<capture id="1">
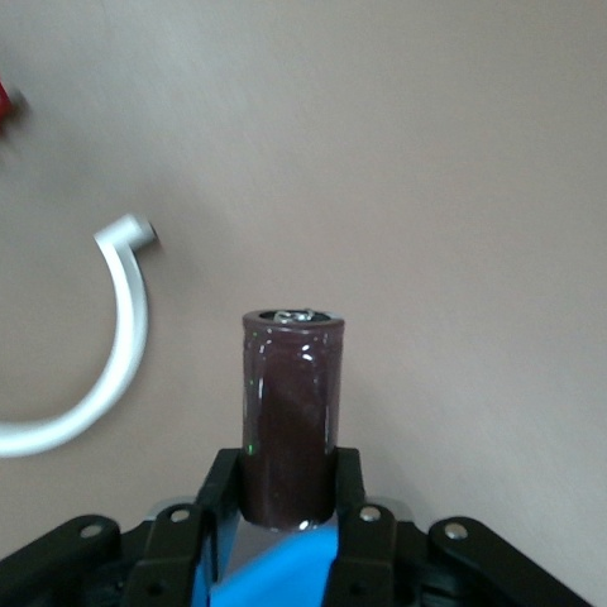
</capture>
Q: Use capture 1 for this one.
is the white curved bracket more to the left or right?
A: Left.
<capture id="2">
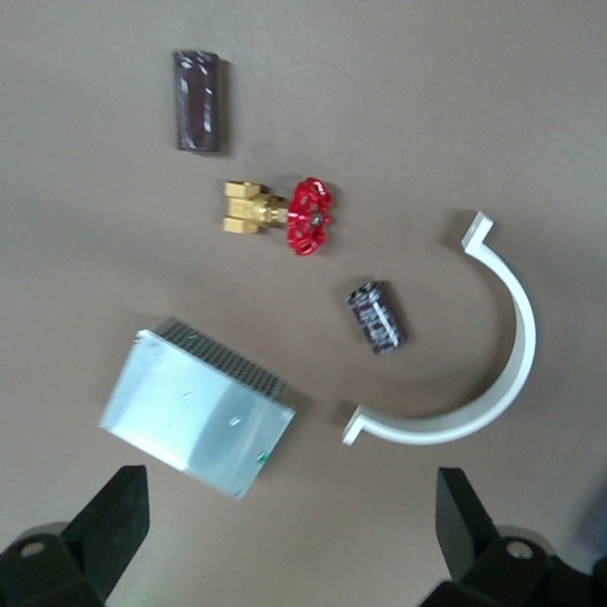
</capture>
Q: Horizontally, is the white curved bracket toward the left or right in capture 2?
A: Right.
